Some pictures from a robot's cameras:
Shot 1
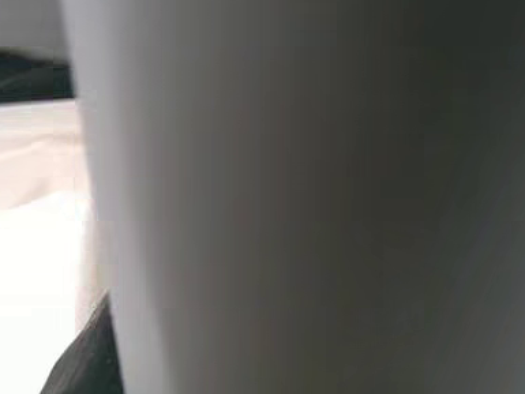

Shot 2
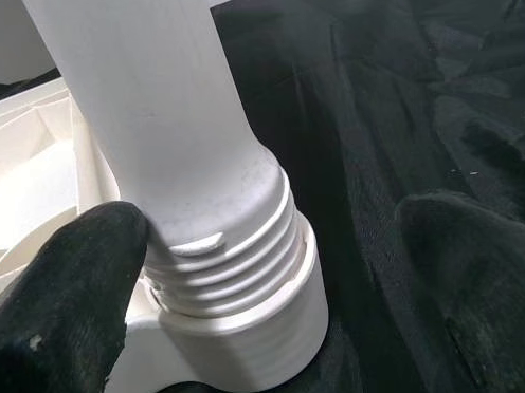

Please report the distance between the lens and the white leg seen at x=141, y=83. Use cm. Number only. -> 8.1
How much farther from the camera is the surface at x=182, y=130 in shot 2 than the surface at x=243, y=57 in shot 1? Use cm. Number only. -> 3.9
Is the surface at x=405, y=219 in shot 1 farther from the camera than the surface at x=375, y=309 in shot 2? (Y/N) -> N
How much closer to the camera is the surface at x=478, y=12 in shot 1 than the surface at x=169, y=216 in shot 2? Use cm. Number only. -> 5.4
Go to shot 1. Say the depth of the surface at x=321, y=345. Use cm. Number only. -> 5.6
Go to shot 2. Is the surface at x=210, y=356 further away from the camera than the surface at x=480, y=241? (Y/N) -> Y
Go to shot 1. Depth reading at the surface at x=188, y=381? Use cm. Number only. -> 6.2
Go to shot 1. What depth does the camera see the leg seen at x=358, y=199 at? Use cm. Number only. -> 5.0
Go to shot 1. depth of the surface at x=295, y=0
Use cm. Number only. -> 4.7
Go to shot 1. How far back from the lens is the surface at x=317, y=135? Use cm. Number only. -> 4.9
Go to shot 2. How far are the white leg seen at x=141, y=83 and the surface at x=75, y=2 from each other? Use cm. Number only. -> 1.8
